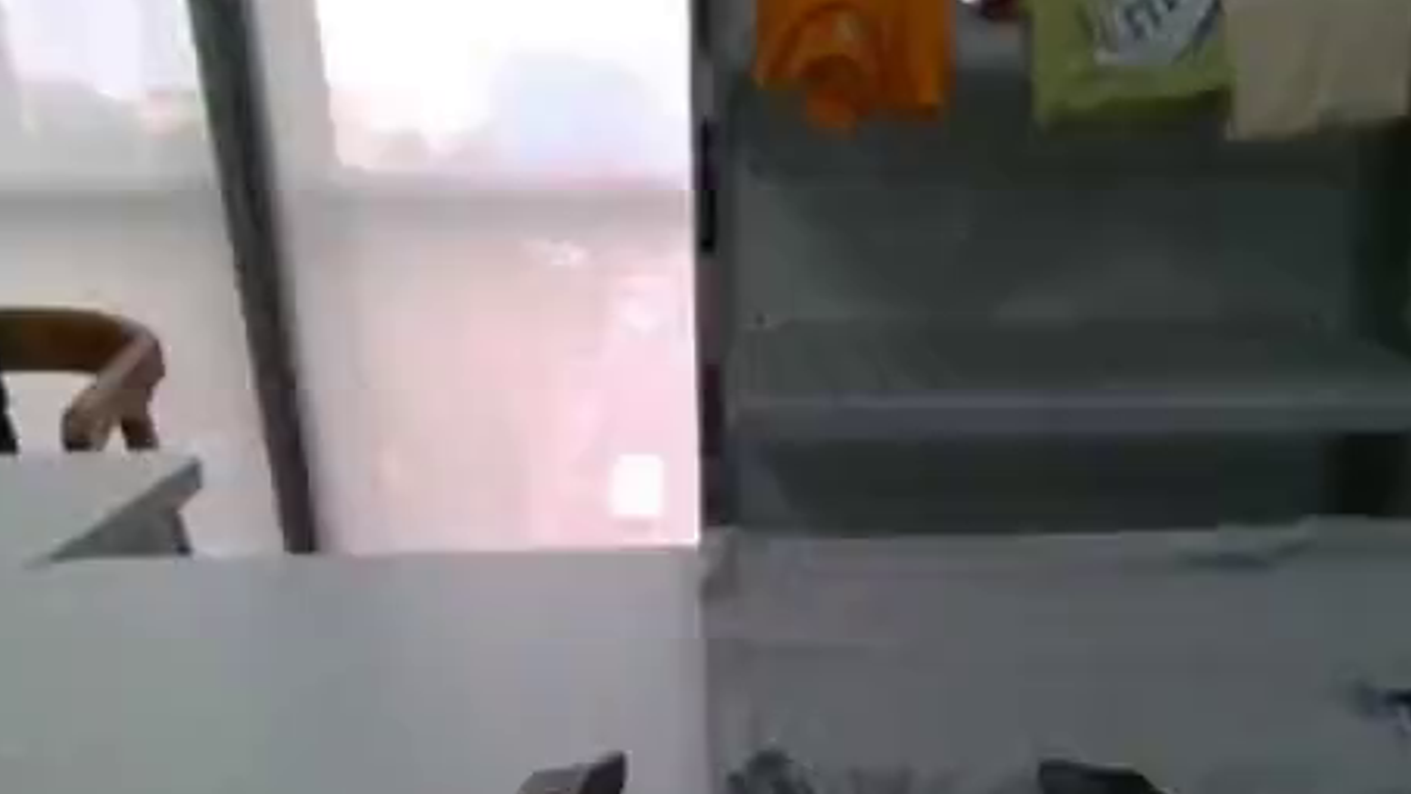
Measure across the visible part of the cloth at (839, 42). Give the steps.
Physical size ≈ 17.9 cm
Edges: (758, 42), (951, 42)
Apparent size = 951 - 758 = 193 px
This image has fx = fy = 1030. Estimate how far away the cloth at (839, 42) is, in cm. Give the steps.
Distance = focal length · physical size / apparent size = 1030 · 17.9 / 193 = 95.5 cm
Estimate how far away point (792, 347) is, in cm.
129.1
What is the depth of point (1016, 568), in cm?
52.6
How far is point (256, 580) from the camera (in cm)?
51.4
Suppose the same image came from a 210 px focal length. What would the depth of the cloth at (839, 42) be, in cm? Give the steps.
Distance = focal length · physical size / apparent size = 210 · 17.9 / 193 = 19.5 cm
